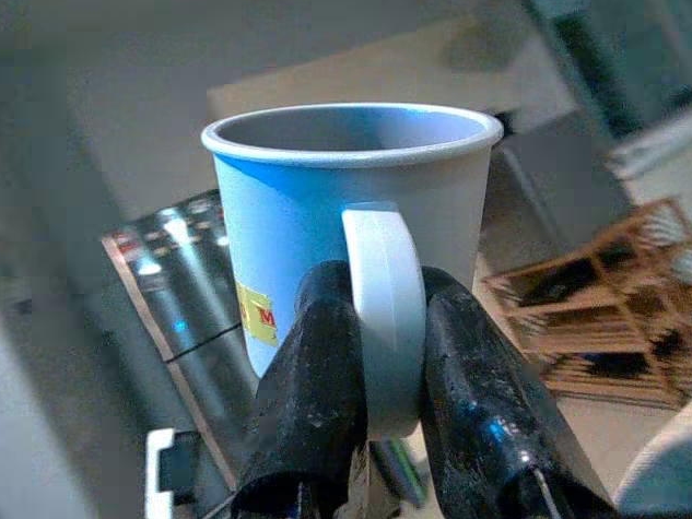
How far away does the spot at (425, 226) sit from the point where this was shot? Close to 4.2 inches.
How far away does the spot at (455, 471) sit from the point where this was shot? Close to 2.5 inches.
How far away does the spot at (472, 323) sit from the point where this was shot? Close to 2.8 inches.
